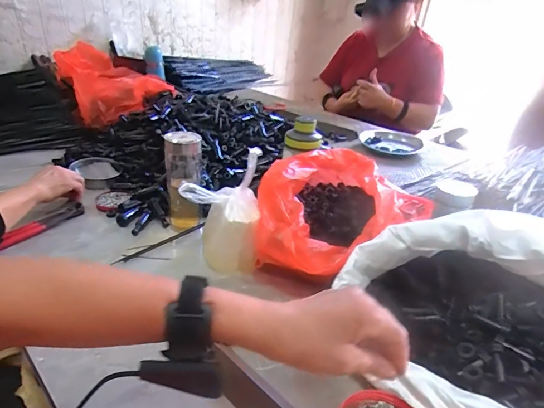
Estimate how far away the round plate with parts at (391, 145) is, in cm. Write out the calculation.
Opposite edges: (358, 136), (422, 148)
True size ≈ 19.5 cm
Size in the image = √((422 − 358)² + (148 − 136)²) = 65 px
Focal length ≈ 390 px
Distance from the camera = focal length × true size ÷ size in the image = 390 × 19.5 ÷ 65 = 117.0 cm
